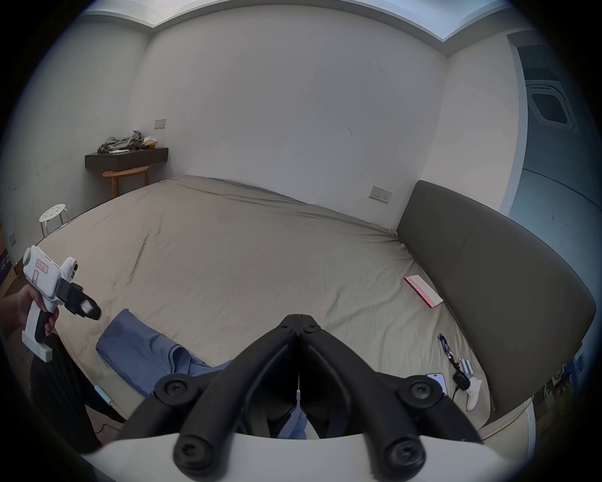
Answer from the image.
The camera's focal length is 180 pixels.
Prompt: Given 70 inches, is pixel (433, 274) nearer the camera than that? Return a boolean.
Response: true

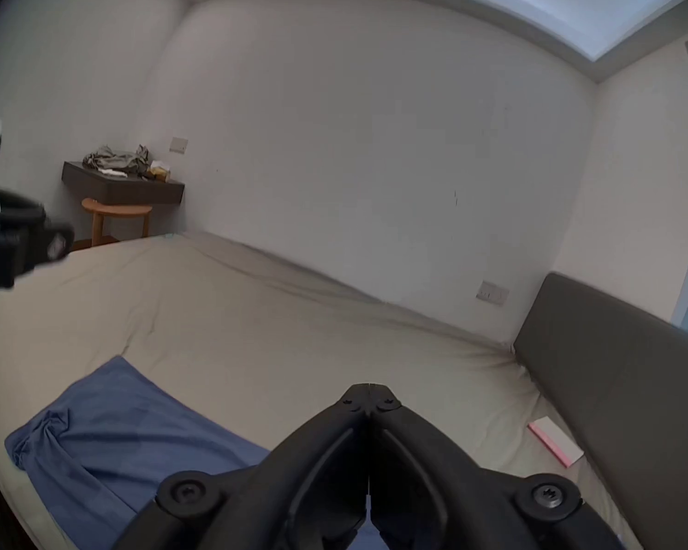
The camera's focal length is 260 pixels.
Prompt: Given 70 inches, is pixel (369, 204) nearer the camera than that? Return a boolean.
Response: true

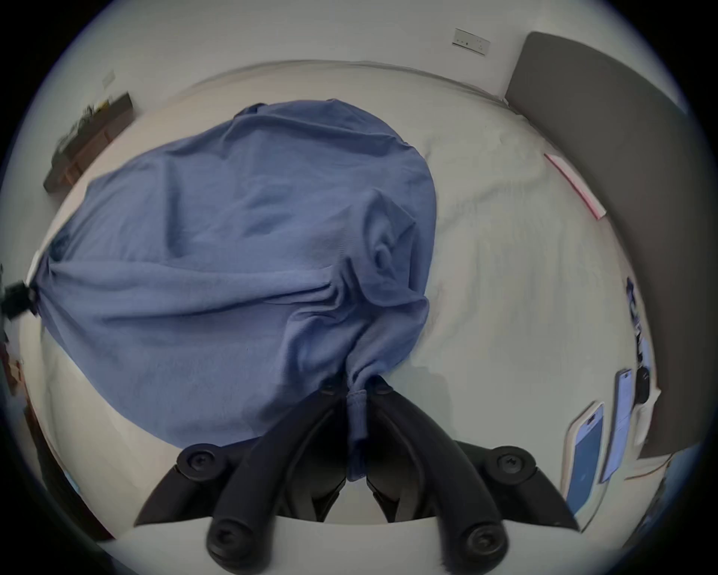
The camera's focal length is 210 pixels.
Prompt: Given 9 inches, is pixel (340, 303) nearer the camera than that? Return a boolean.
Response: true

